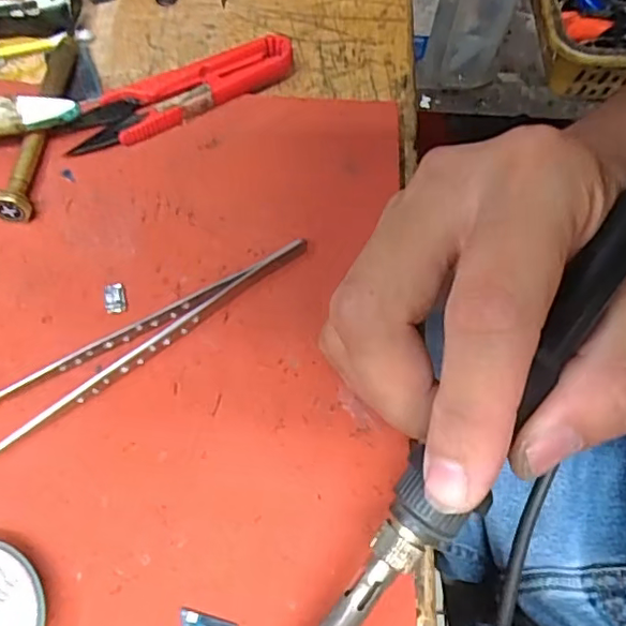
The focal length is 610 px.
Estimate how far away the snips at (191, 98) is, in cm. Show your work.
Endpoints: (67, 130), (293, 47)
Real size ≈ 9.9 cm
Size in the image = √((293 - 67)² + (130 - 47)²) = 241 px
Depth = focal length × real size / size in the image = 610 × 9.9 / 241 = 25.1 cm
